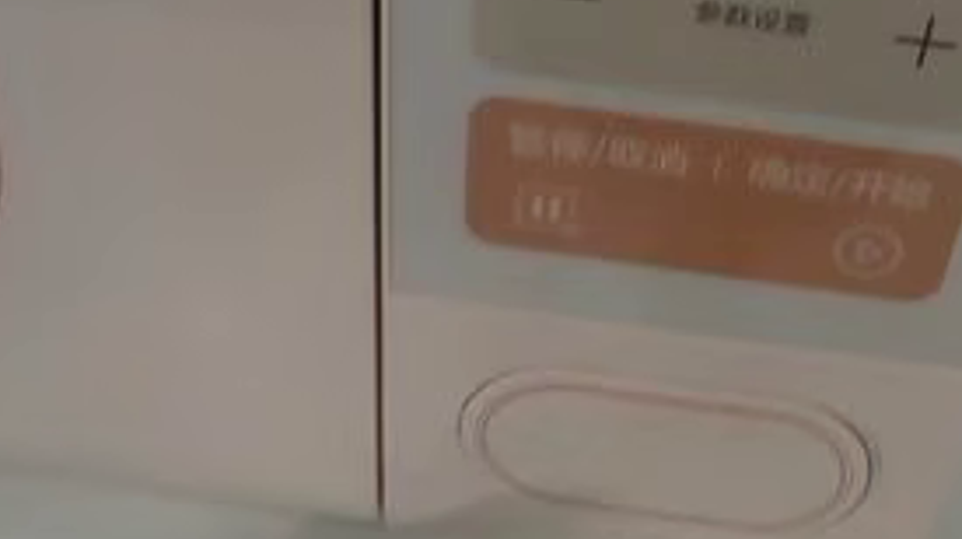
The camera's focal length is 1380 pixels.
In real life, the orange key is about 5.9 cm long.
The button located at (666, 456) and the orange key located at (718, 208) are 4.7 cm apart.
Out of the orange key and the button, closest to the camera is the orange key.
